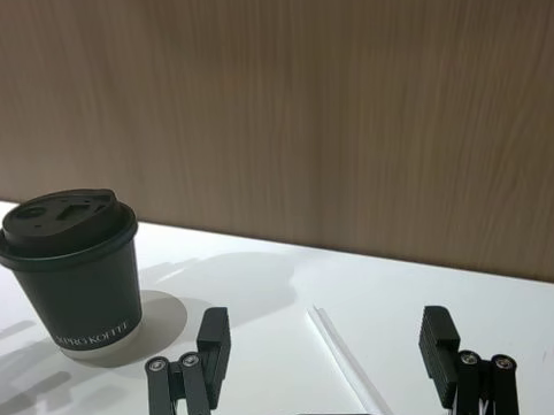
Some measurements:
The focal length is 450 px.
> Could you figure out which of the straw seen at [346, 359] and the cup seen at [77, 279] is farther away?
The straw.
> Please estimate the real-world length of the cup seen at [77, 279], taking its longest visible dimension. Give it in cm.
11.7 centimeters end to end.
